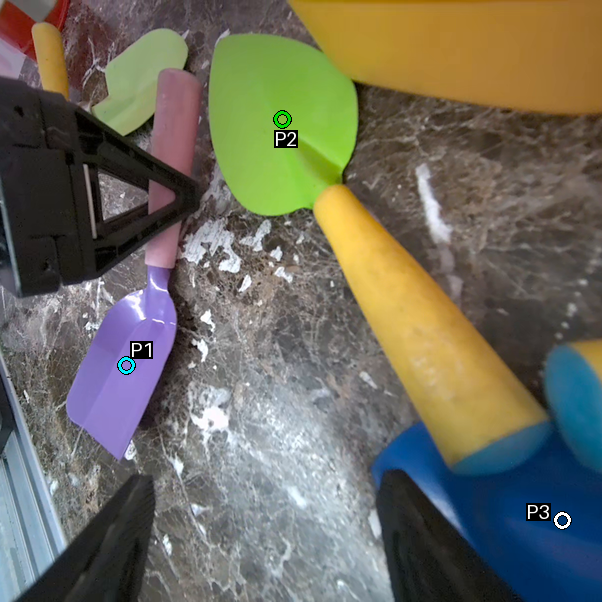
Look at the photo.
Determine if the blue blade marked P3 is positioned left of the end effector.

no

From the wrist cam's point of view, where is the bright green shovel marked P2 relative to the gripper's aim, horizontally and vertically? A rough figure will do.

right by 1 cm; up by 9 cm

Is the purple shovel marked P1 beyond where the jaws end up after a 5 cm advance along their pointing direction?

yes

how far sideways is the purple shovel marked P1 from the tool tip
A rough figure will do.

left by 8 cm

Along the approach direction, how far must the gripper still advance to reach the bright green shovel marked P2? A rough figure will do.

approximately 11 cm

